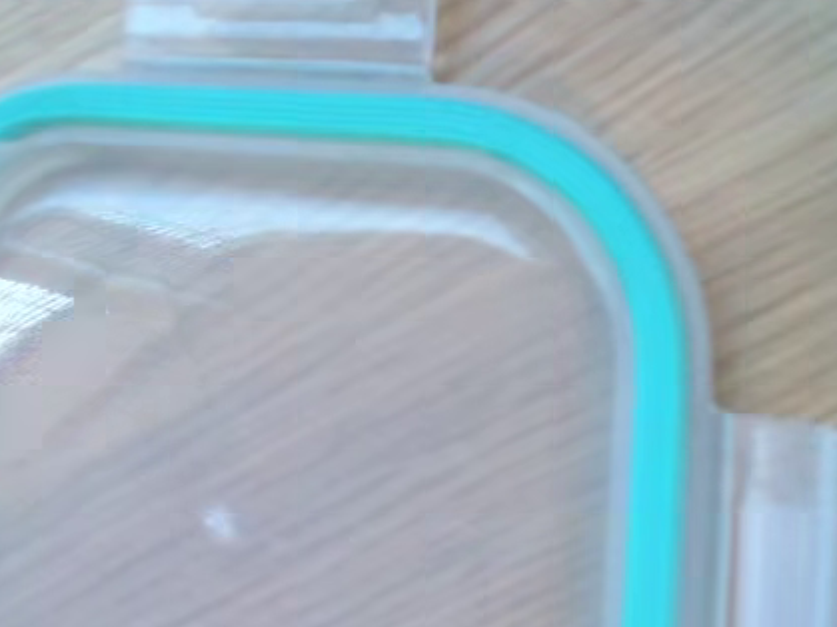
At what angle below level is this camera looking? 77 degrees
